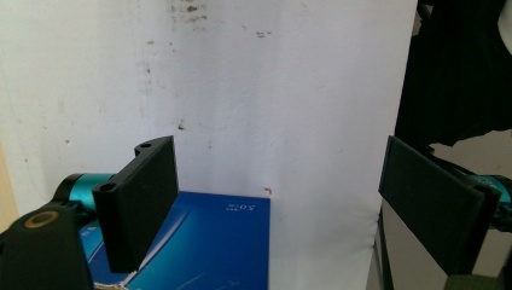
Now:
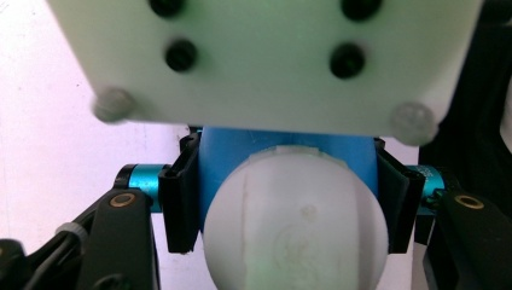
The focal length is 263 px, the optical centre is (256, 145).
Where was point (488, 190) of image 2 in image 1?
[474, 85]
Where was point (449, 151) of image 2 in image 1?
[444, 49]
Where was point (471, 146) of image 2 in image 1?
[466, 41]
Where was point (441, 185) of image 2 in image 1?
on the gripper
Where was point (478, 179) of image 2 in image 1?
[467, 74]
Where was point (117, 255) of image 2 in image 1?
on the gripper
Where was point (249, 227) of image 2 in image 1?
out of view
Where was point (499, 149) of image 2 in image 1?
[493, 41]
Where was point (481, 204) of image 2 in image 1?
on the gripper
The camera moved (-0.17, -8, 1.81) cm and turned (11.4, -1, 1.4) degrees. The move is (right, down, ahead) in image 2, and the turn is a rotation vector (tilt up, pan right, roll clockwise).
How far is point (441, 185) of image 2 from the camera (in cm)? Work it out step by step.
Same point in image 1: it moves with the camera, so can't triangulate
Depth by eye ≈ 8.3 cm
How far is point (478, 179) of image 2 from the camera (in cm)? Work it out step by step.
Same point in image 1: (467, 74)
Lens distortion: small
Without the rotation = (467, 74) rotated by (-11.4, 1, -1.4) degrees = (466, 122)
Parallax in y = 122 − 179 = -57 px
Pixels from centre = 122 − 145 = -23 px
Depth = (focal length × move down − pixels from centre × move ahead) ÷ parallax = (263 × (-8) − (-23) × 1.81) ÷ (-57) = (-2104 − (-41.63)) ÷ (-57) = -2062.37 ÷ (-57) = 36.2 cm
